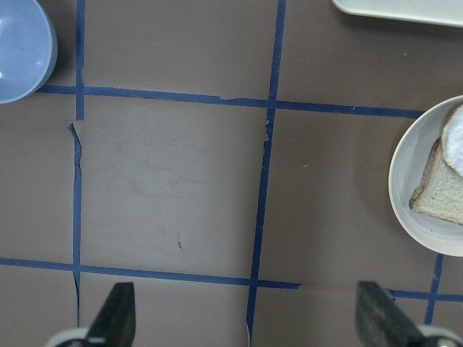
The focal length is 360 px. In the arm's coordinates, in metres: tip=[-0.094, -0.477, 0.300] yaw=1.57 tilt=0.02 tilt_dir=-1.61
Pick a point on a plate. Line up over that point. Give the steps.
Plate: at (408, 184)
Going straight down, the gripper lands at: (230, 178)
Error right in the picture ≈ 0.223 m
Error up in the picture ≈ -0.010 m
Picture right, in the arm's axes = (cos(yaw), sin(yaw)) = (cos(1.57), sin(1.57)) = (0.001, 1.000)
Picture up, in the arm's axes = (-sin(yaw), cos(yaw)) = (-1.000, 0.001)
Move = error right * picture right + error up * picture up = 0.223 * (0.001, 1.000) + (-0.010) * (-1.000, 0.001) = (0.010, 0.223) m
New position = tip + move = (-0.094, -0.477) + (0.010, 0.223) = (-0.084, -0.254) m
Distance to move = sqrt(0.010^2 + 0.223^2) = 0.223 m
Lined up to begin with (within 0.02 m)? 0.223 >= 0.02, so no
